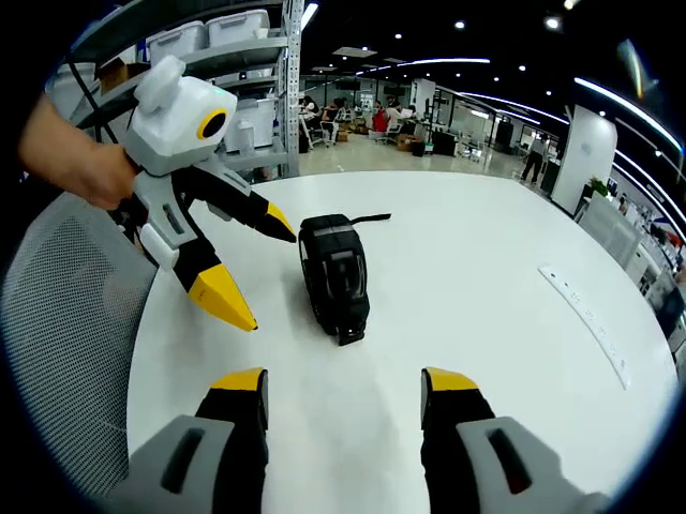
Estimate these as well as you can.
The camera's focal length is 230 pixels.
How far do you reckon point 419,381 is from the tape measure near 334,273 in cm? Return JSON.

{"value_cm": 11.3}

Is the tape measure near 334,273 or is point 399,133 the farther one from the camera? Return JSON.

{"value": "point 399,133"}

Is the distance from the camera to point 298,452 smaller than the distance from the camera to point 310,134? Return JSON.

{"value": true}

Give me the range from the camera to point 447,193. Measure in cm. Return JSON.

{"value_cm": 49.0}

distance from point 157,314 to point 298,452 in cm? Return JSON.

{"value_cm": 21.3}

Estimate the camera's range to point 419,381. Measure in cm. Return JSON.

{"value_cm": 16.3}

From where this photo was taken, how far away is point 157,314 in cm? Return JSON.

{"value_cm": 18.8}

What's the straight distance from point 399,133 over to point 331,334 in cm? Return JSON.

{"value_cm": 501.4}

